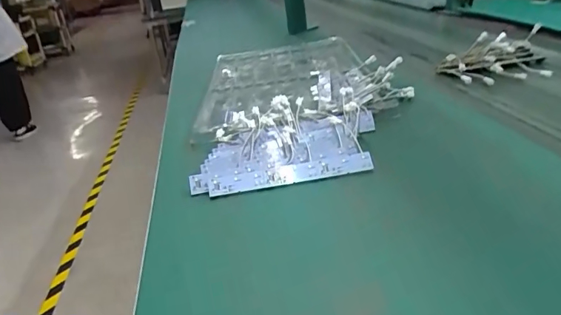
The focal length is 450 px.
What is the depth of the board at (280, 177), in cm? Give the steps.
Endpoints: (208, 189), (371, 160)
Physical span ≈ 20.2 cm
Span in the image = √((371 - 208)² + (189 - 160)²) = 166 px
Depth = focal length × physical span / span in the image = 450 × 20.2 / 166 = 54.8 cm
